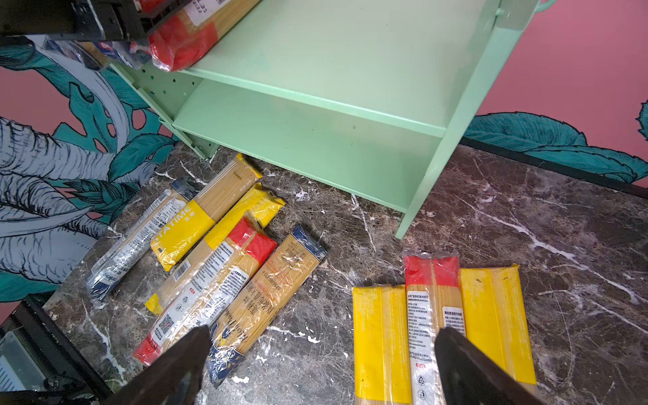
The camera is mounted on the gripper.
If I'm looking through this camera, how far away is the surface at x=168, y=77? Answer: The depth is 0.440m.
What's the range from the camera to the surface at x=377, y=253? Answer: Somewhere near 0.425m.
In terms of distance from the camera, does the surface at x=166, y=41 exceed the surface at x=480, y=208? True or false? Answer: false
Please determine how far apart the surface at x=514, y=206 and the surface at x=166, y=41 are. Answer: About 0.564m.
